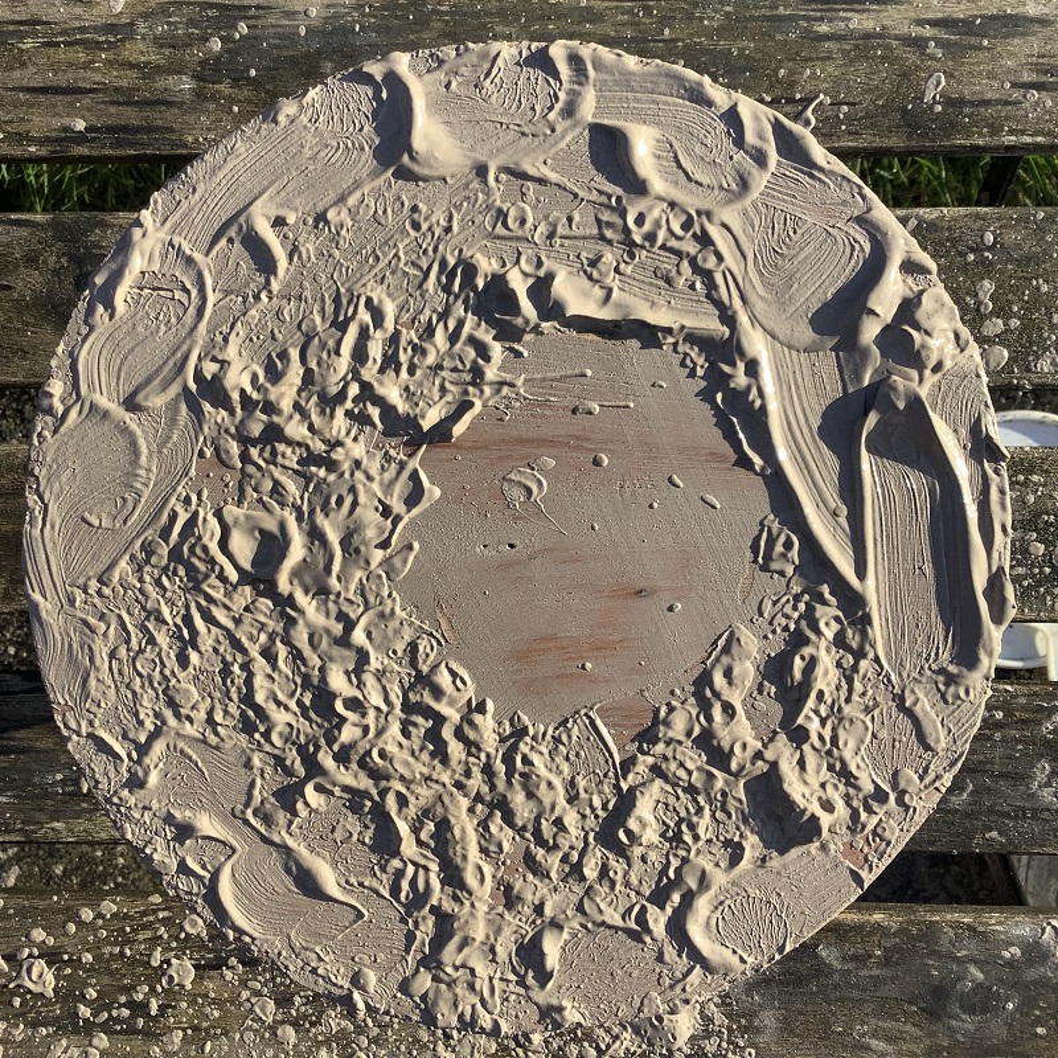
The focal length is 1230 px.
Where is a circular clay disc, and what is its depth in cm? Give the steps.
Location: (517, 534)
Edges: (160, 193), (866, 876)
Apparent size = √((866 − 160)² + (876 − 193)²) = 982 px
Real size ≈ 35.5 cm
Distance from the camera = focal length × real size / apparent size = 1230 × 35.5 / 982 = 44.5 cm
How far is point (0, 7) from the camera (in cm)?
53.5
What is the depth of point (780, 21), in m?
0.527
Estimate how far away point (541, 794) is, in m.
0.445
